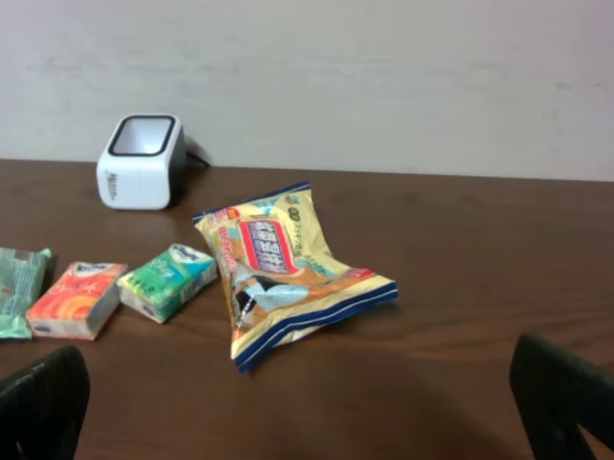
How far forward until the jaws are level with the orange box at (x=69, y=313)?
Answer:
0.19 m
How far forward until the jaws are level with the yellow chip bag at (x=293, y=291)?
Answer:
0.18 m
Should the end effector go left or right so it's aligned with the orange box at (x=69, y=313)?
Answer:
left
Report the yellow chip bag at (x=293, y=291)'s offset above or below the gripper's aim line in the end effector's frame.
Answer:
0.09 m down
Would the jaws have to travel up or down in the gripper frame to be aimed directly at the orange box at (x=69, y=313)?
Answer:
down
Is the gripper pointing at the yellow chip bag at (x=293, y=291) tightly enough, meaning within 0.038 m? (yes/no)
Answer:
no
